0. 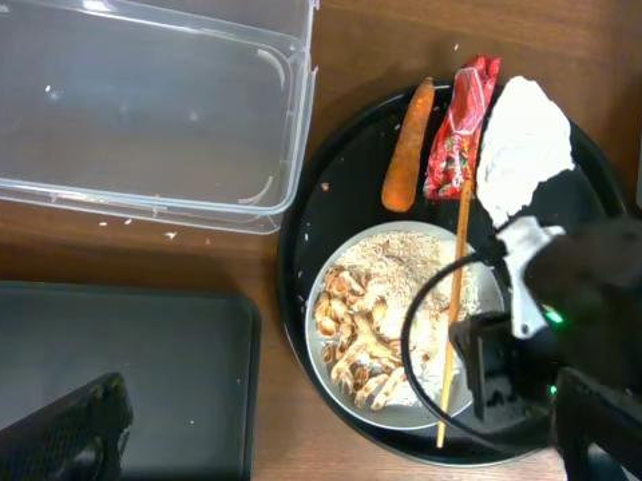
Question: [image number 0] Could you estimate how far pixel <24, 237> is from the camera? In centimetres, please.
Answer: 38.6

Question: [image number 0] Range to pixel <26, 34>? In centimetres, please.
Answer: 39.5

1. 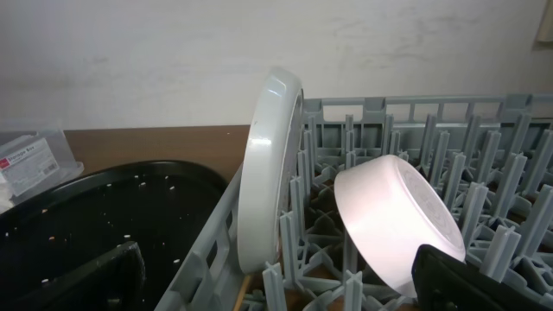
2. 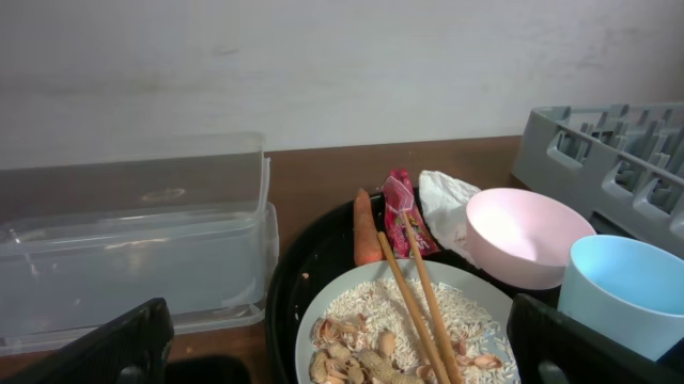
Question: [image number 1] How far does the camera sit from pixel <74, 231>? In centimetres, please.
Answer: 37.8

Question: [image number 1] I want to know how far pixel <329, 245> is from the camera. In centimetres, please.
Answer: 29.0

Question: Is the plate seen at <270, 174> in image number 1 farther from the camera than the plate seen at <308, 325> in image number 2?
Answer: No.

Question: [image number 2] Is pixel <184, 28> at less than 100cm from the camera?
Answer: Yes.

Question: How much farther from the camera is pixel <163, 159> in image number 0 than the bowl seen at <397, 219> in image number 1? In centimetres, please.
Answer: 20.1

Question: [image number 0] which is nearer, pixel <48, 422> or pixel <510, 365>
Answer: pixel <48, 422>

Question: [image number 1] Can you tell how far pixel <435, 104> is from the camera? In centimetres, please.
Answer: 43.2

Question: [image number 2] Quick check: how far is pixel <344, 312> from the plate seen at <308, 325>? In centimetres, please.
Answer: 3.2

